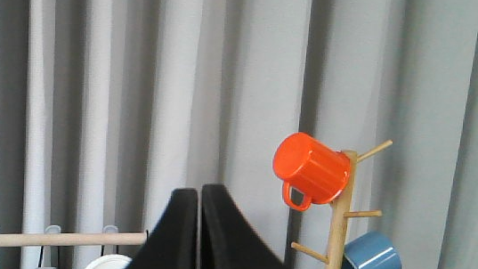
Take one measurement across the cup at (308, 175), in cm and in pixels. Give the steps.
Actual span ≈ 8.7 cm
Edge pixels: (274, 158), (340, 192)
Span in pixels = √((340 − 274)² + (192 − 158)²) = 74 px
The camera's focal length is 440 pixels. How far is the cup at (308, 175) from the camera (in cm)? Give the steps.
Distance = focal length × actual span / span in pixels = 440 × 8.7 / 74 = 51.7 cm
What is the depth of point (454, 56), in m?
0.728
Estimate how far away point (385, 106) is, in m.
0.741
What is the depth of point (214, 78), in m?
0.689
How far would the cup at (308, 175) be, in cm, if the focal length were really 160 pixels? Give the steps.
Distance = focal length × actual span / span in pixels = 160 × 8.7 / 74 = 18.8 cm
